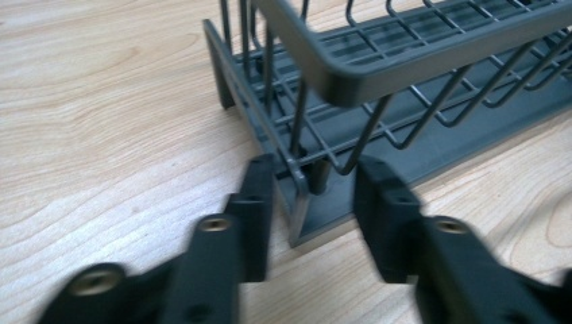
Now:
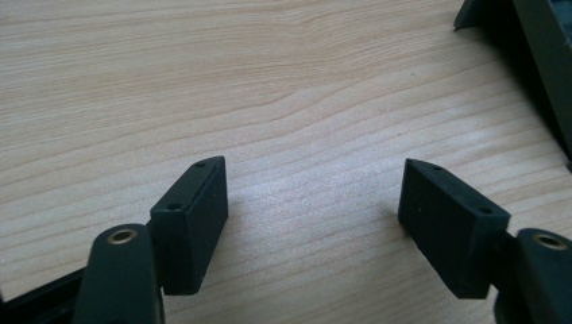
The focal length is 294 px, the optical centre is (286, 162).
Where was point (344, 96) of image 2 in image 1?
[101, 200]
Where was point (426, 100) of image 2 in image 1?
[181, 192]
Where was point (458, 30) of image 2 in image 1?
[227, 108]
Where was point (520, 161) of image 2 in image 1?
hidden
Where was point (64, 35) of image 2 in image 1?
out of view
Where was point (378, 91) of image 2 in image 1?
[136, 189]
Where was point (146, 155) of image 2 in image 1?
out of view
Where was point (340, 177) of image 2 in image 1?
hidden
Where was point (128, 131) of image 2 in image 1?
out of view
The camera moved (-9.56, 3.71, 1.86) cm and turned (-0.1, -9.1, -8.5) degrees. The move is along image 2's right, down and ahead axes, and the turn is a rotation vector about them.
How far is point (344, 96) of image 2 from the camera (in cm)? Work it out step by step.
Match in image 1: (101, 200)
Lens distortion: small
Without the rotation = (101, 200) rotated by (0.1, 9.1, 8.5) degrees = (157, 174)
Shift in x = 157 - 344 = -187 px
Pixels from centre = 157 - 286 = -129 px
Depth = (focal length * move right - pixels from centre * move ahead) / shift = (294 * (-9.56) - (-129) * 1.86) / (-187) = (-2810.64 - (-239.94)) / (-187) = -2570.7 / (-187) = 13.7 cm
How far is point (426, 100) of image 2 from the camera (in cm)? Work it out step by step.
Match in image 1: (181, 192)
Lens distortion: small
Without the rotation = (181, 192) rotated by (0.1, 9.1, 8.5) degrees = (228, 178)
Shift in x = 228 - 426 = -198 px
Pixels from centre = 228 - 286 = -58 px
Depth = (focal length * move right - pixels from centre * move ahead) / shift = (294 * (-9.56) - (-58) * 1.86) / (-198) = (-2810.64 - (-107.88)) / (-198) = -2702.76 / (-198) = 13.7 cm
